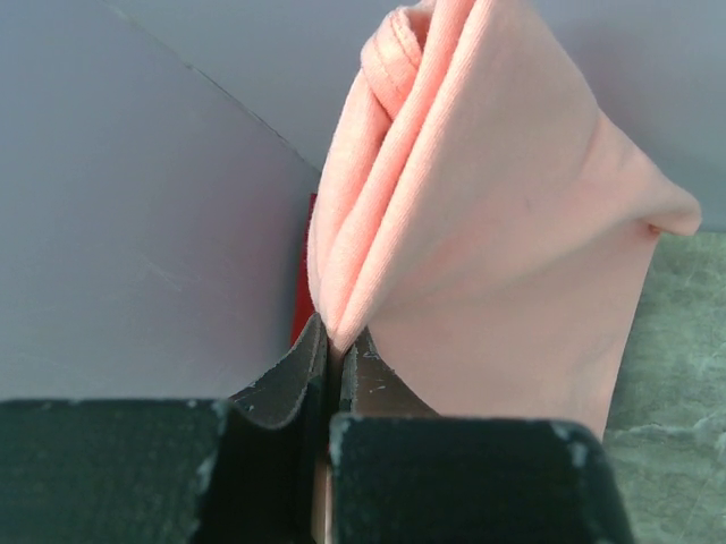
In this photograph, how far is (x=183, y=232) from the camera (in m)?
0.35

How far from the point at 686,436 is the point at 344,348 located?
33.6 centimetres

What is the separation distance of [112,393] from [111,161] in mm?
165

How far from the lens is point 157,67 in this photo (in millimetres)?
313

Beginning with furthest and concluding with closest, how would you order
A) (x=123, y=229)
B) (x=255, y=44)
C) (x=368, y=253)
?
(x=123, y=229) → (x=255, y=44) → (x=368, y=253)

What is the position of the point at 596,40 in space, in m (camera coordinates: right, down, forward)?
(0.111, -0.111, 0.208)

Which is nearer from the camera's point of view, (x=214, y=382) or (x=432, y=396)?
(x=432, y=396)

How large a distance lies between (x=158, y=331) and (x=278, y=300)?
13.4 centimetres

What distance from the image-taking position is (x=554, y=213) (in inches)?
6.53

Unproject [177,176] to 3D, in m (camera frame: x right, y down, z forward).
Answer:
(-0.141, -0.076, 0.339)

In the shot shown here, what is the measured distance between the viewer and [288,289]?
463 millimetres

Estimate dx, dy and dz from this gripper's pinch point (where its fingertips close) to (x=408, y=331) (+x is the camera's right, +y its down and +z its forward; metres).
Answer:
(0.022, 0.002, 0.004)

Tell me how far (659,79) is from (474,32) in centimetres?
15.7

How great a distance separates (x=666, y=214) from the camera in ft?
0.65

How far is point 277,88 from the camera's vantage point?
33.7cm

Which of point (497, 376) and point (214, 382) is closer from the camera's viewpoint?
point (497, 376)

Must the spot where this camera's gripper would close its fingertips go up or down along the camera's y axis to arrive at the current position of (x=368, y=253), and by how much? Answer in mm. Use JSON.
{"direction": "up", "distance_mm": 23}

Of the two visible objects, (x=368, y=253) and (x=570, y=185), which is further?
(x=570, y=185)

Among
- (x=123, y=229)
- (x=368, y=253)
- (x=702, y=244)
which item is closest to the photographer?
(x=368, y=253)

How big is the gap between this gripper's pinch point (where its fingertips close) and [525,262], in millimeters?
73

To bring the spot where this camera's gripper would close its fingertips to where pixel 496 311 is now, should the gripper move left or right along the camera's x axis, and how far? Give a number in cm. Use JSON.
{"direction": "right", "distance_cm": 5.8}

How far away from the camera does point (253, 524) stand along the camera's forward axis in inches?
1.82

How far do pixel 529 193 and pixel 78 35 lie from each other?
284mm

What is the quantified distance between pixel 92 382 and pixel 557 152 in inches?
12.58

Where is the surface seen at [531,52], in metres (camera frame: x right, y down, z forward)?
(0.052, -0.069, 0.136)

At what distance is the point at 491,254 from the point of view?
0.16 metres

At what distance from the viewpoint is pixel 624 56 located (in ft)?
0.70
